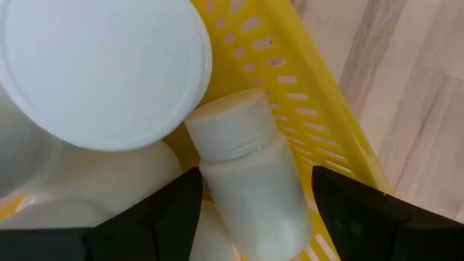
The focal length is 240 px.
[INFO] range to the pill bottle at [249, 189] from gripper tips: 0.025 m
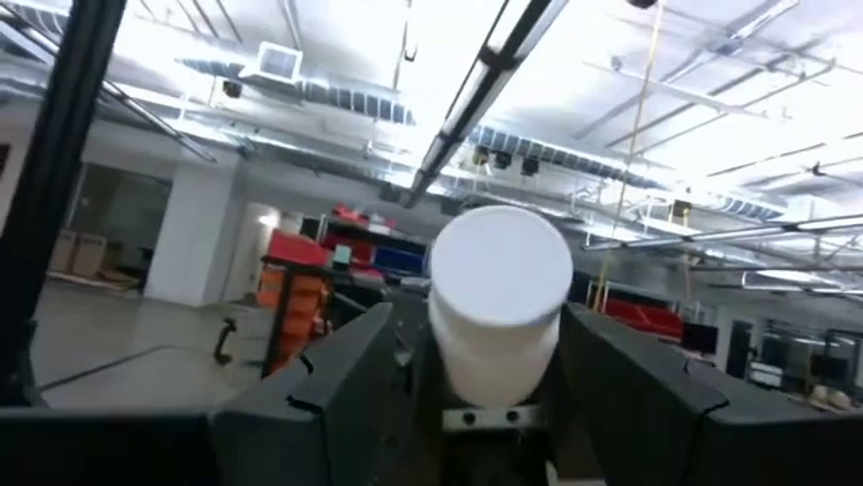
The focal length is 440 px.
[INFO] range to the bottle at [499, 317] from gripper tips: 0.008 m
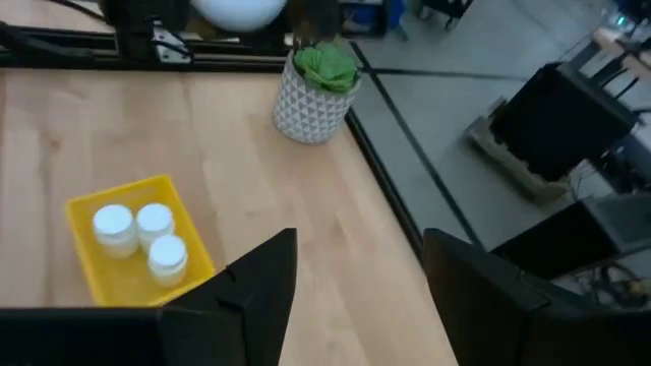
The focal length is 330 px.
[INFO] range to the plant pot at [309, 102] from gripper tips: 0.445 m
